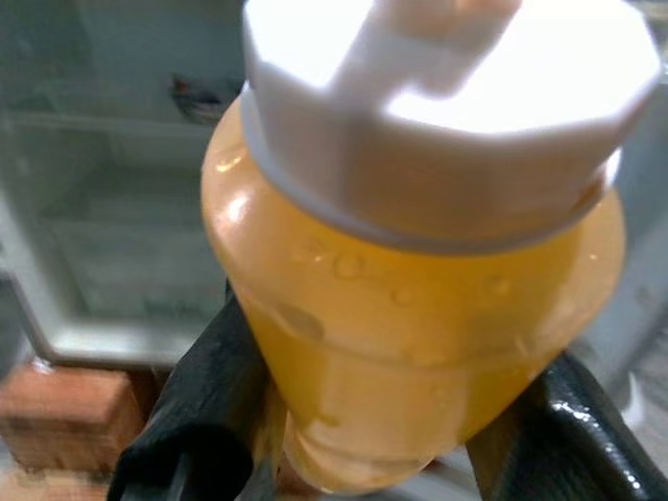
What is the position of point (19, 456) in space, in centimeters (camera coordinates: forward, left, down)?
(79.2, 58.4, 39.4)

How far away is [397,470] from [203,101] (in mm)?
610

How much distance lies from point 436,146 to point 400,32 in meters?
0.021

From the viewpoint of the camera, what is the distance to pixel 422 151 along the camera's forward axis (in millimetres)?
63

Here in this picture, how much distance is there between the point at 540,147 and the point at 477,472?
0.054 meters

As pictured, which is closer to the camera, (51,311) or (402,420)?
(402,420)

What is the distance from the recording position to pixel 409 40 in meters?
0.067

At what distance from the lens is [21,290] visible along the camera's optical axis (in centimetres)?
67.1

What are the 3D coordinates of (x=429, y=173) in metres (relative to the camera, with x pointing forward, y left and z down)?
(0.063, -0.015, -0.011)

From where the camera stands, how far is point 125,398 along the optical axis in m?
0.770

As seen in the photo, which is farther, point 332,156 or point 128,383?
point 128,383

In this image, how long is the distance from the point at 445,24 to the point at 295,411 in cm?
6.8

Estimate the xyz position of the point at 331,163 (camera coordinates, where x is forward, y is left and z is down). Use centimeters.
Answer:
(6.6, 0.0, -1.3)

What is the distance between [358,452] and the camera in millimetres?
75

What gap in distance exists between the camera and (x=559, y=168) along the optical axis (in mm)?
63

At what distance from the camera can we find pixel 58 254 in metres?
0.732

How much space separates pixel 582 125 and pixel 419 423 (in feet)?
0.166

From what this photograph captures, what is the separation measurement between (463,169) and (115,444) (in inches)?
35.11

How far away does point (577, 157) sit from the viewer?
6.3 centimetres

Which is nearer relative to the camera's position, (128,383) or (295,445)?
(295,445)

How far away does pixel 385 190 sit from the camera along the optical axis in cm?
6.5
